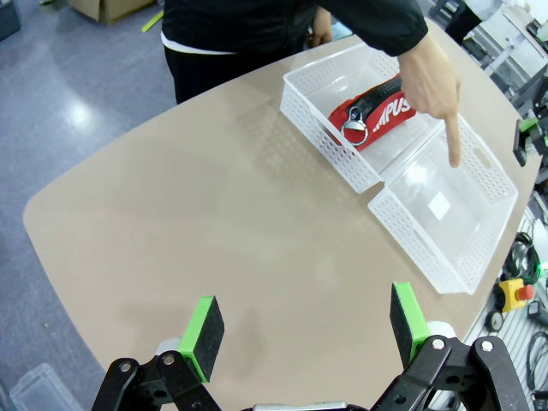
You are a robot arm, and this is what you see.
The spot at pixel (227, 354) appears at a camera distance of 0.35 m.
The photo places the spot at pixel (186, 269) at a depth of 0.38 m.
Comparing the spot at pixel (388, 113) and the spot at pixel (43, 25), the more distant object is the spot at pixel (43, 25).
The depth of the spot at pixel (516, 78) is 2.18 m.
From where the picture was taken, the spot at pixel (342, 32) is about 1.53 m away.
